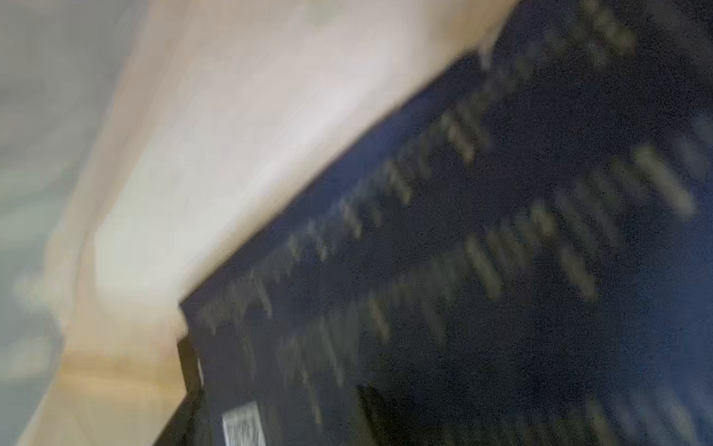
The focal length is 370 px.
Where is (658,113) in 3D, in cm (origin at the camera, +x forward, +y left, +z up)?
(6.6, -4.5, 1.6)

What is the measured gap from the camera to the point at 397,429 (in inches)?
3.25

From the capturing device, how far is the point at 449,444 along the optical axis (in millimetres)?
84

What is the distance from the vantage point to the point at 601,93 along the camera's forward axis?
7.0 cm

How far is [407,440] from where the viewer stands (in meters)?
0.080

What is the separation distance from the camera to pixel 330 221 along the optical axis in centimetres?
10.1

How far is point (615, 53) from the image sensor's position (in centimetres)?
6.8

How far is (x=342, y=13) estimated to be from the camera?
8.1cm

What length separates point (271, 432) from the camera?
11.2 cm

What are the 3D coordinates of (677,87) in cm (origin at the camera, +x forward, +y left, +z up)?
(6.5, -4.7, 2.0)

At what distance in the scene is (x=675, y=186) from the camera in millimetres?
65

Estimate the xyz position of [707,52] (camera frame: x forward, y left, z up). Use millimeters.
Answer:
(63, -50, 24)
